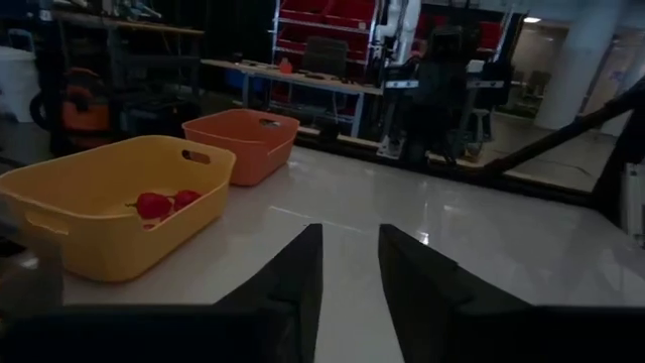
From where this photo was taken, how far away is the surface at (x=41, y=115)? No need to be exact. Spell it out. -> Two hundred fifty-two centimetres
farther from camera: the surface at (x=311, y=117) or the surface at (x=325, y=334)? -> The surface at (x=311, y=117)
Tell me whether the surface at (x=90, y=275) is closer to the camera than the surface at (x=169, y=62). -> Yes
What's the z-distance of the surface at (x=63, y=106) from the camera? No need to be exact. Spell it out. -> Two hundred thirty-four centimetres
